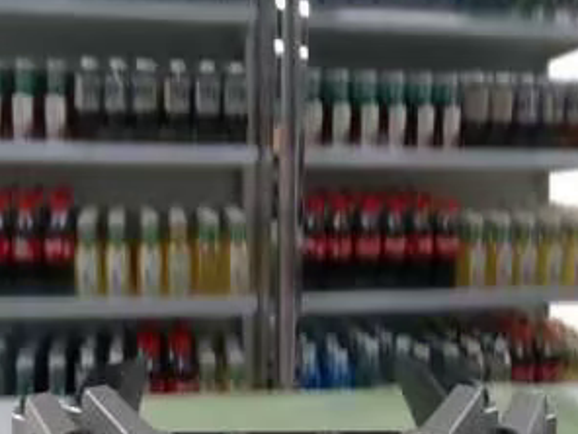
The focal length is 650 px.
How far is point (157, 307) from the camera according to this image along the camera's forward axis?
1017 mm

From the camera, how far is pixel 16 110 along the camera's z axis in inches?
38.71

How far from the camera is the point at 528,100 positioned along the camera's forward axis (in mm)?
1232

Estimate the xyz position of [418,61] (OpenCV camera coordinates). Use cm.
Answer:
(26.5, -32.1, 136.2)

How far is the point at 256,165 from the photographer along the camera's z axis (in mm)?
1077

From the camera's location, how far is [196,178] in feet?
3.939

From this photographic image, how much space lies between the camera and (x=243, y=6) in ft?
3.460

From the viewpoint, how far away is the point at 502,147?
1.256 meters

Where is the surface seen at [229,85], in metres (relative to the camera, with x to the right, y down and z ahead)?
(-0.101, -0.219, 1.072)

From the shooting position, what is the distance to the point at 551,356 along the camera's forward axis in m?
1.176

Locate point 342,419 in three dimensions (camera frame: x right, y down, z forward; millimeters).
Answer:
(45, 174, 559)

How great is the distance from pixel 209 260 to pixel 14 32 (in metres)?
0.548

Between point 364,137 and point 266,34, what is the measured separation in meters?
0.243

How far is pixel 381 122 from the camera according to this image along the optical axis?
1.145 m
